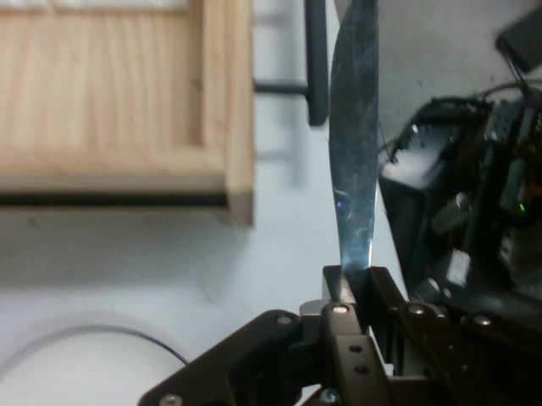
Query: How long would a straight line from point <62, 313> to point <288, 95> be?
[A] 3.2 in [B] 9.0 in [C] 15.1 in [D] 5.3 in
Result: B
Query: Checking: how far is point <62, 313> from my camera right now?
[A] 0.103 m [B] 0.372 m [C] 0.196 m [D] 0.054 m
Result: B
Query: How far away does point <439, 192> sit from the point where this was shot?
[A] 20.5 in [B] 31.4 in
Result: B
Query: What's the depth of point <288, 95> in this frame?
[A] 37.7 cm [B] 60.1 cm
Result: A
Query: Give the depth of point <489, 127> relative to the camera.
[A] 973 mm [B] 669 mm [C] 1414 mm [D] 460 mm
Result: B
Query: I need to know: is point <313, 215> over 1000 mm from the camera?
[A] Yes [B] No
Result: B
